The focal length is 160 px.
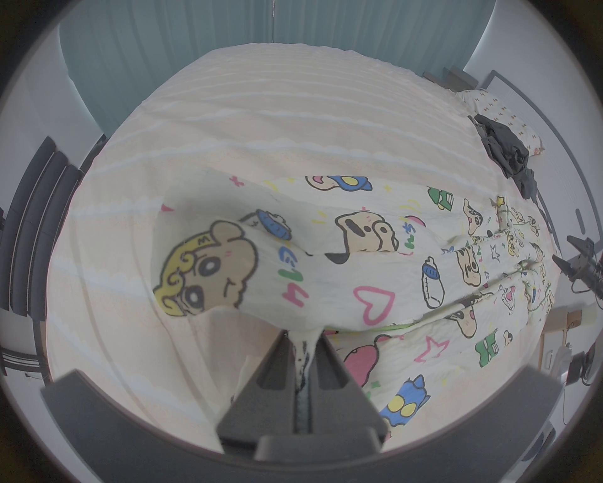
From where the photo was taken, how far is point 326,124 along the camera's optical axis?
18.1cm

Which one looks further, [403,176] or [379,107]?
[379,107]

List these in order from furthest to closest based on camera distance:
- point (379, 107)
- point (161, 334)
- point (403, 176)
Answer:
point (379, 107), point (403, 176), point (161, 334)

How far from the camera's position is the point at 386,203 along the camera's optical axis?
0.421ft

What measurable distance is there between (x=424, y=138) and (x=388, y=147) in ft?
0.377

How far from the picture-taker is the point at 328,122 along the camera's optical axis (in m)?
0.184

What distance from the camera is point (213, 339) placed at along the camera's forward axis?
0.290ft

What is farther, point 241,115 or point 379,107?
point 379,107

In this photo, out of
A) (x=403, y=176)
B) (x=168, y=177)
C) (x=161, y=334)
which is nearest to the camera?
(x=161, y=334)

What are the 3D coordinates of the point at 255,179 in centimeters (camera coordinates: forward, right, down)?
(13.8, -4.1, -5.6)

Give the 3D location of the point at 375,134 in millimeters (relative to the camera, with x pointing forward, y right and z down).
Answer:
(186, 103, -147)

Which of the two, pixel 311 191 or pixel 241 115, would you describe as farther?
pixel 241 115

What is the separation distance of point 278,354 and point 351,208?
0.109m

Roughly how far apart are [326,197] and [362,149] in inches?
3.99

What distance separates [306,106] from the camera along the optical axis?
0.648 ft

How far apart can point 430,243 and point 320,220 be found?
3.78 inches

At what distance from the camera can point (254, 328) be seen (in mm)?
95

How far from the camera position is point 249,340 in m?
0.091

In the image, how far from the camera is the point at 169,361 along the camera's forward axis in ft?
0.251

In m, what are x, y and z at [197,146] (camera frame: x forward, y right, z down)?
(0.151, -0.119, -0.110)

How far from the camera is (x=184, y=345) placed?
3.29 inches

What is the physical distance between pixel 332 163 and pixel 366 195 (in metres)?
0.053

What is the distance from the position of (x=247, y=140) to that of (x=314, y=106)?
0.126 m
